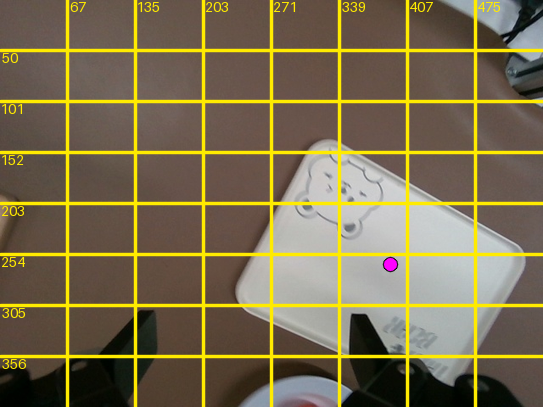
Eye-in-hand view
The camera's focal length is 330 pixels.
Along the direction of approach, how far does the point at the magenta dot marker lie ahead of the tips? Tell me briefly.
0.310 m or so.
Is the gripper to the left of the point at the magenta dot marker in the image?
yep
